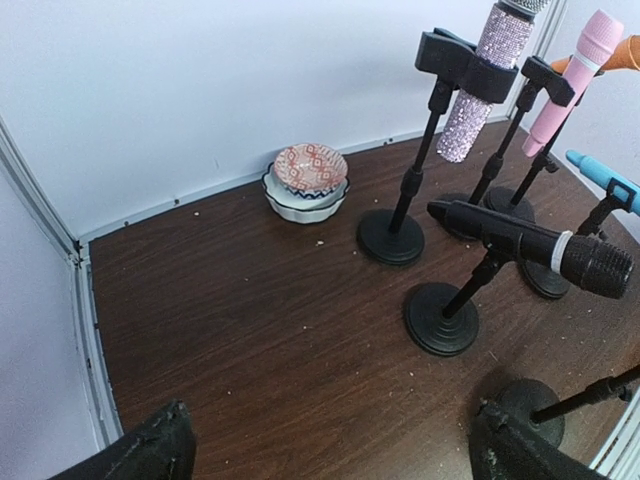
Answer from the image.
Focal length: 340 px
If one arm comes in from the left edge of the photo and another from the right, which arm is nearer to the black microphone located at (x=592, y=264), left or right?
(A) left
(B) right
(B) right
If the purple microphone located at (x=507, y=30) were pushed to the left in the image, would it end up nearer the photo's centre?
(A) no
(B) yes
(B) yes
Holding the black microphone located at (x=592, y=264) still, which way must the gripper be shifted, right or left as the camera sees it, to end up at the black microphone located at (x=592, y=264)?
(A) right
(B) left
(A) right
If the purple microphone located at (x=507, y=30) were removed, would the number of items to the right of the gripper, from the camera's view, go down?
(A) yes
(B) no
(A) yes
